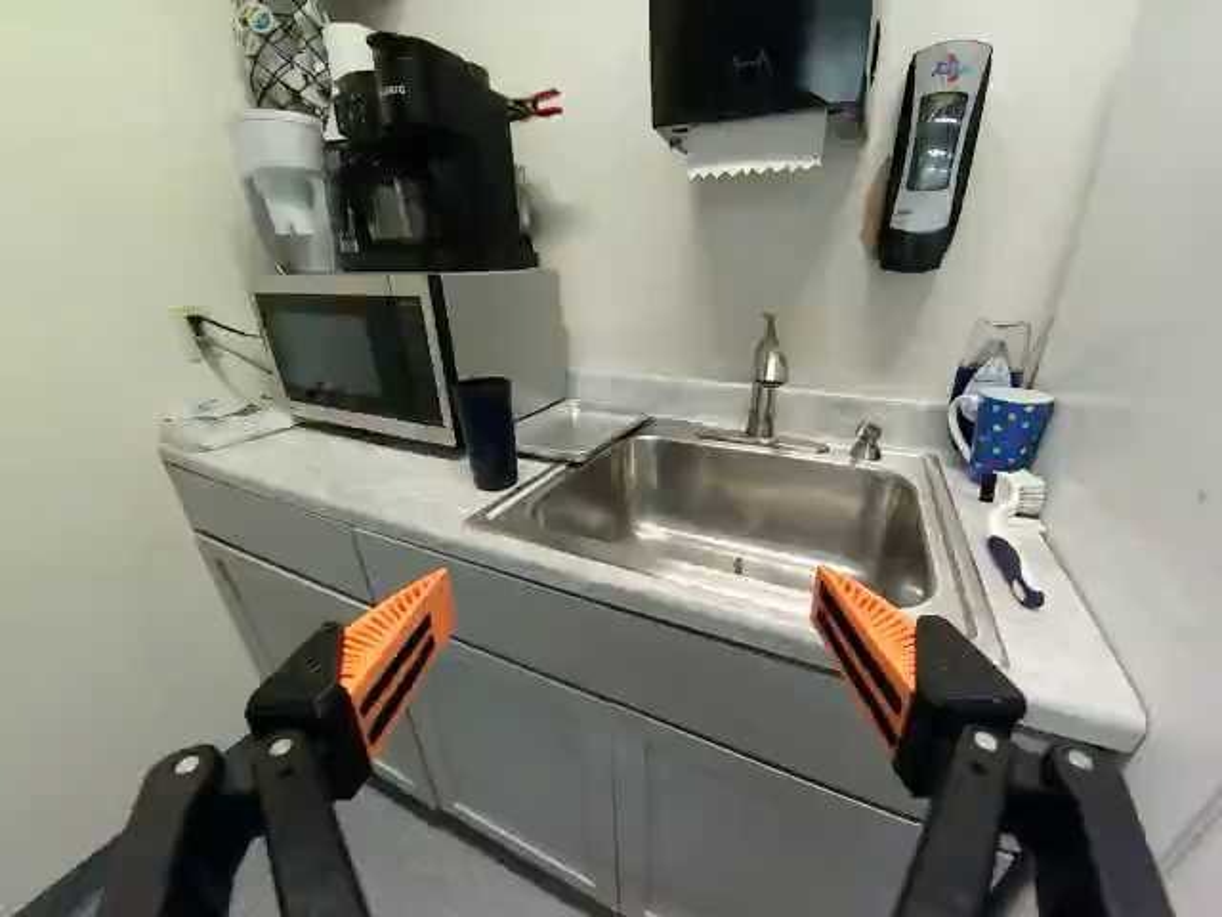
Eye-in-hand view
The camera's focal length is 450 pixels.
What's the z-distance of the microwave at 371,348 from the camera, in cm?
76.4
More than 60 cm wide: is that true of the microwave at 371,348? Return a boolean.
False
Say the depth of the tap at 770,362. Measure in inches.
25.1
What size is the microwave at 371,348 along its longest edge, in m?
0.581
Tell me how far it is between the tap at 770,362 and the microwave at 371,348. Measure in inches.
25.8
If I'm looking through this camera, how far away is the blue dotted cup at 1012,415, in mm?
608
